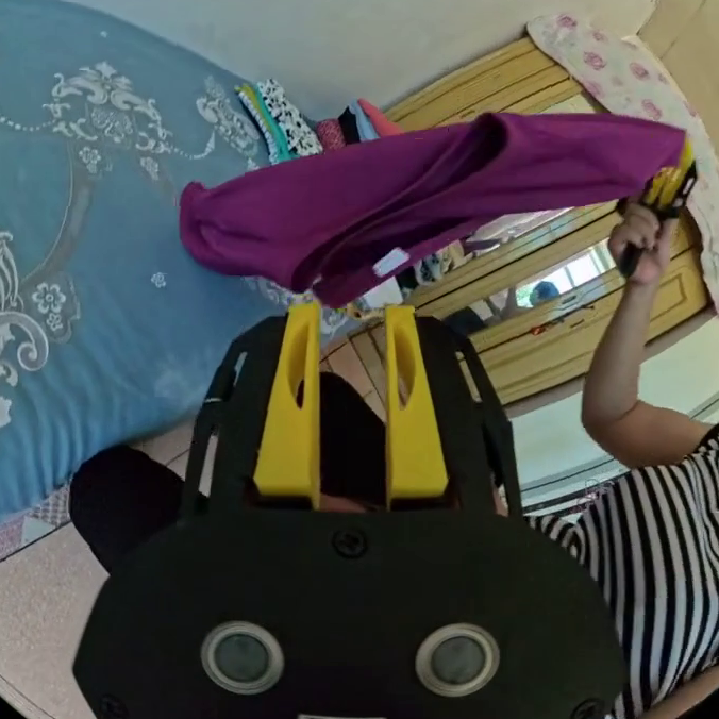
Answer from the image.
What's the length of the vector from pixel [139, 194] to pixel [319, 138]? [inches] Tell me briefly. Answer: The Euclidean distance from pixel [139, 194] to pixel [319, 138] measures 42.4 in.
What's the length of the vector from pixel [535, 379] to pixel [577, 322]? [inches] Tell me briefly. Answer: The Euclidean distance from pixel [535, 379] to pixel [577, 322] measures 16.9 in.
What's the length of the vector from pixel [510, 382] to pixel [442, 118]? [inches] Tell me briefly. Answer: The Euclidean distance from pixel [510, 382] to pixel [442, 118] measures 64.7 in.
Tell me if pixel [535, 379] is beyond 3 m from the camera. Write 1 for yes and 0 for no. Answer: 0
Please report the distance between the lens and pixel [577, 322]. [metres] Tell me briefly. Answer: Pixel [577, 322] is at a depth of 1.485 m.
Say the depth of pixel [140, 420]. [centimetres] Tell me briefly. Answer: From the viewpoint of this photo, pixel [140, 420] is 32.0 cm away.
